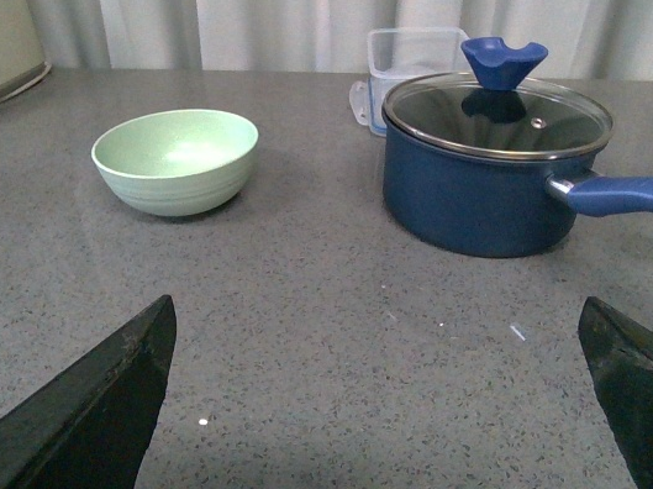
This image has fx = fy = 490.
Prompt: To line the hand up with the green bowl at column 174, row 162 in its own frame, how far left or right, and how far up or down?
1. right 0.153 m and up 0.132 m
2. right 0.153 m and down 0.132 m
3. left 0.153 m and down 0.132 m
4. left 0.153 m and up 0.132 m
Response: 3

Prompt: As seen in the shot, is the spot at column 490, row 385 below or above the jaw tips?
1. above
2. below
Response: 2

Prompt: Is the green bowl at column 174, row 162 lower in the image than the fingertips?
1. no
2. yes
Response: 1

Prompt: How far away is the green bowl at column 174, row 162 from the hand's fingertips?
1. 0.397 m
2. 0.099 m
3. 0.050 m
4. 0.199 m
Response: 1

